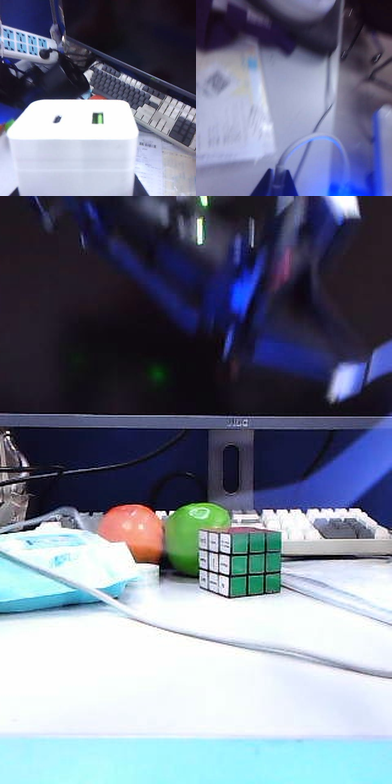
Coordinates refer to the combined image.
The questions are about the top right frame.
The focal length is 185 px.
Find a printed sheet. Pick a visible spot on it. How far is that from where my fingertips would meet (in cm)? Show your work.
Where the fingertips would meet: at (277, 172), depth ≈ 9.5 cm
Printed sheet: at (214, 118), depth ≈ 27.3 cm
Ahead = object depth - fingertip depth = 27.3 - 9.5 = 17.8 cm
Right of the fingertips ≈ -10.9 cm
Down from the fingertips ≈ -0.8 cm
Straight-line distance = sqrt(ahead^2 + right^2 + down^2) = sqrt(17.8^2 + (-10.9)^2 + (-0.8)^2) = 20.9 cm
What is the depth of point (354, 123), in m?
1.261
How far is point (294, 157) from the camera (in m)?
0.307
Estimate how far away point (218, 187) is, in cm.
24.9
